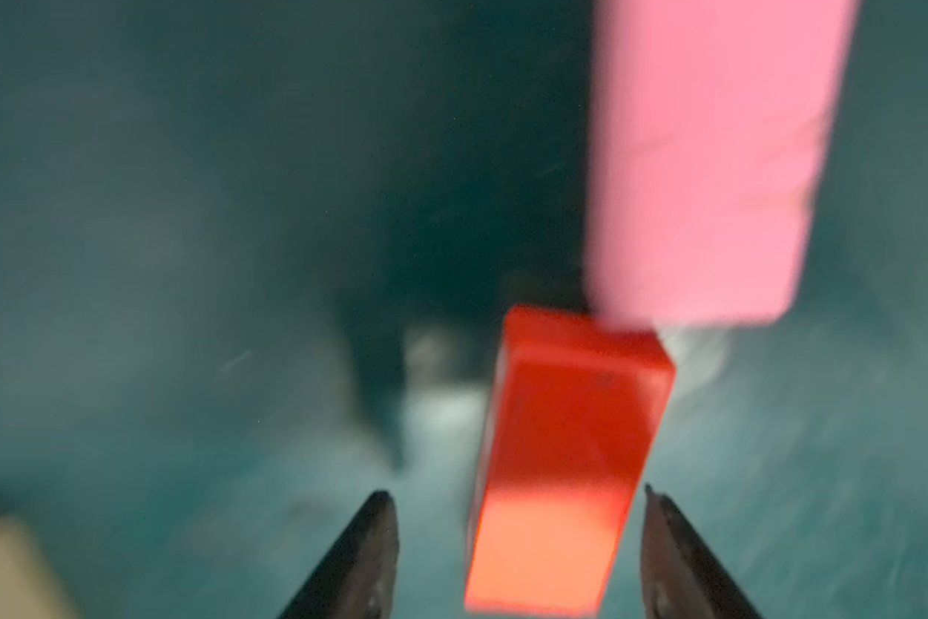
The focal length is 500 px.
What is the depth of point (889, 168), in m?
0.083
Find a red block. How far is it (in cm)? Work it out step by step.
Position in the image: (581, 380)
Edges: (481, 454), (637, 484)
Apparent size = √((637 − 481)² + (484 − 454)²) = 159 px
Real size ≈ 2.6 cm
Depth = focal length × real size / apparent size = 500 × 2.6 / 159 = 8.2 cm
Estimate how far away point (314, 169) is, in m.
0.079
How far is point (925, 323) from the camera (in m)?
0.094
